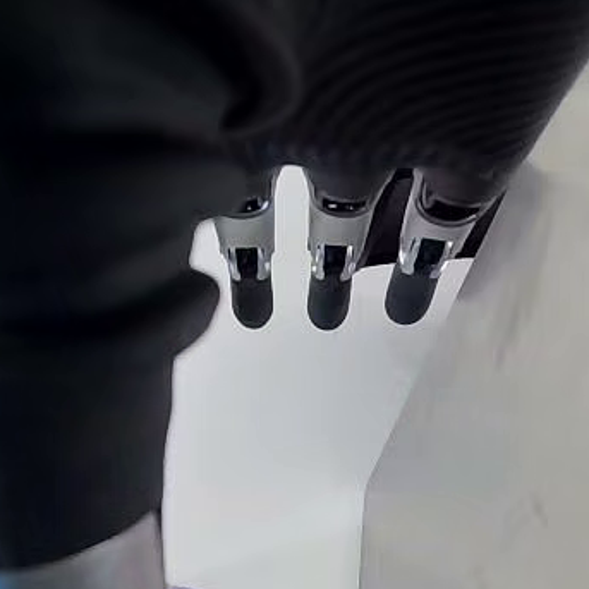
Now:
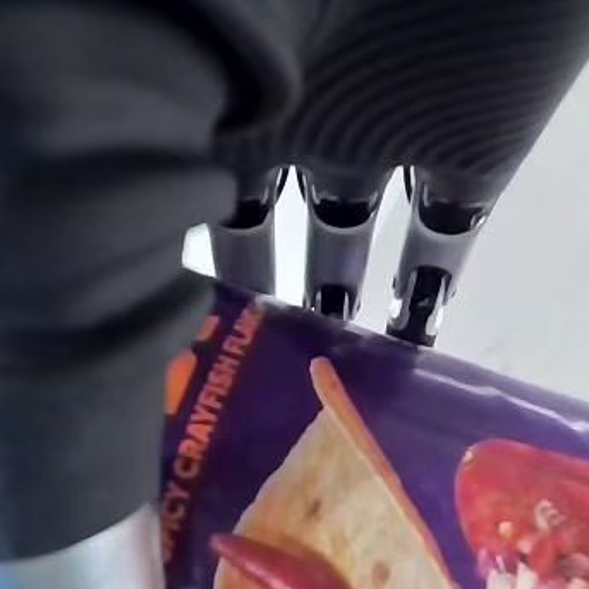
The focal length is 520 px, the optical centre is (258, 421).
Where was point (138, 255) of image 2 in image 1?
on the gripper
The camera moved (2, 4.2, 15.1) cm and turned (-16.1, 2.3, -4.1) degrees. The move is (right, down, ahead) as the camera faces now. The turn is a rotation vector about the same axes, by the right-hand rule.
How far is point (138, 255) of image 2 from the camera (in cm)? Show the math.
Same point in image 1: it moves with the camera, so can't triangulate
Depth ≈ 4.8 cm
